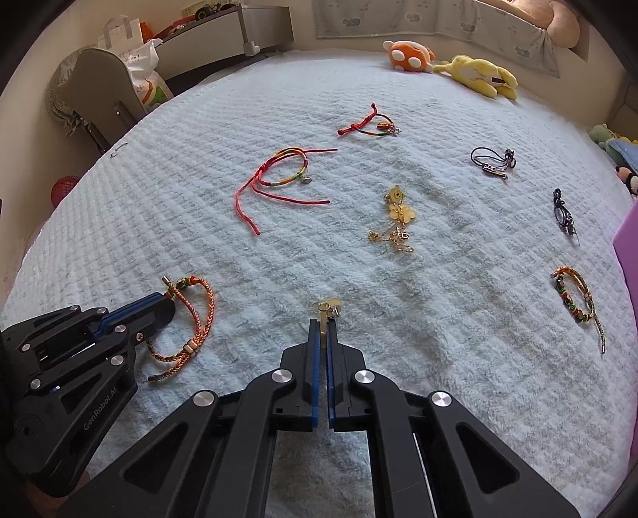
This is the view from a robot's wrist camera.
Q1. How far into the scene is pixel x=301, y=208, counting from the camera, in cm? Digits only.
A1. 18.5

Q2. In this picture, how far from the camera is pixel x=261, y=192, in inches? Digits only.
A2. 7.7

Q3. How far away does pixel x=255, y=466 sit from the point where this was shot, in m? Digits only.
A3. 0.043

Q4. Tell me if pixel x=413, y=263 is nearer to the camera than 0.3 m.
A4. yes

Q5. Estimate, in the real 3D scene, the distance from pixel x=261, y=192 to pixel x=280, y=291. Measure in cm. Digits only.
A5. 9.7

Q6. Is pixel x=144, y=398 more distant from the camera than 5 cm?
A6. yes

